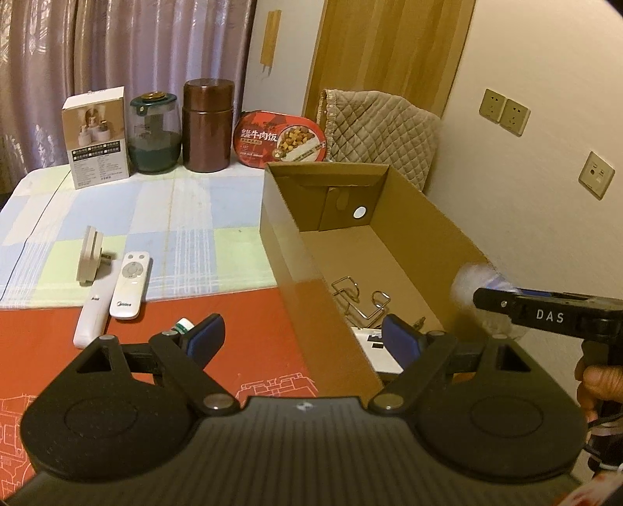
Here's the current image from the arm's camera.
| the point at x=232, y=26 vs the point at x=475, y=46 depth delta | 44.2 cm |
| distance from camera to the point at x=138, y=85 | 108.8 cm |
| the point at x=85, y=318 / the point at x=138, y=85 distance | 131.6 cm |
